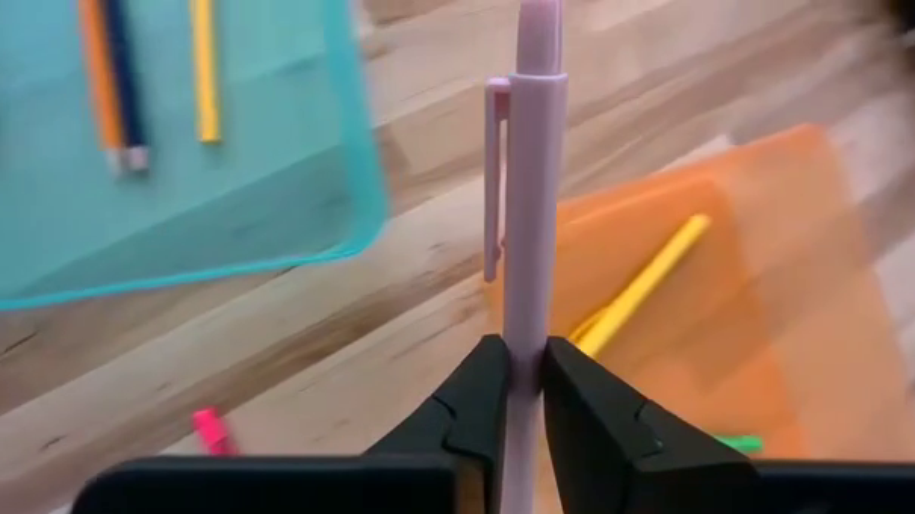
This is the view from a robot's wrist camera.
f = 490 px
**What lateral offset separates the pale pink pen from the gripper's fingertips?**
0.3 centimetres to the left

